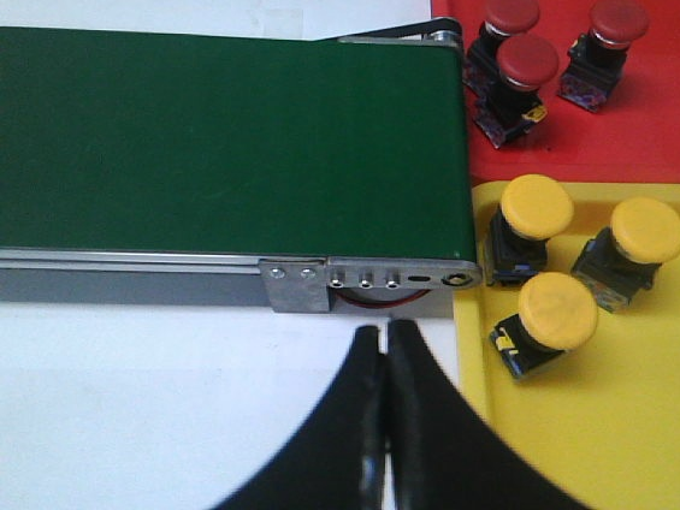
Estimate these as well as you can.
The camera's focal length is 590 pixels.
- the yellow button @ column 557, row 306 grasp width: 36 mm
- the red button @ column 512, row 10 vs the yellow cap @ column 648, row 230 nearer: The yellow cap
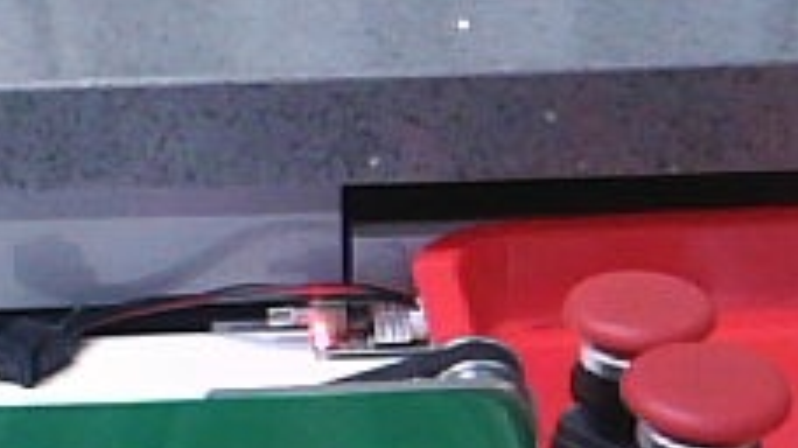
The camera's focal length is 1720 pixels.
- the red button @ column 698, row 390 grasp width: 37 mm
